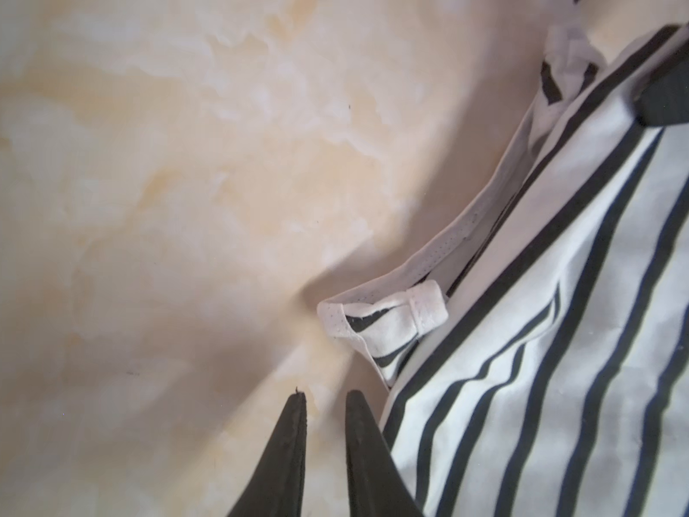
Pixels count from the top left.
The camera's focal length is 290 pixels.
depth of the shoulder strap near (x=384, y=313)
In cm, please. 11.2 cm
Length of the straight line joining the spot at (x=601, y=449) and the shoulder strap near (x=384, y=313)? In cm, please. 10.0 cm
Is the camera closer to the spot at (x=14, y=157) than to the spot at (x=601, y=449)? yes
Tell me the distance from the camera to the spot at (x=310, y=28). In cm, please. 12.3 cm
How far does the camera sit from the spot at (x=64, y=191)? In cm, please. 10.1 cm
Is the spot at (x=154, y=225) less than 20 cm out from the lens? yes
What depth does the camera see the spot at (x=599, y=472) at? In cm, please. 12.5 cm
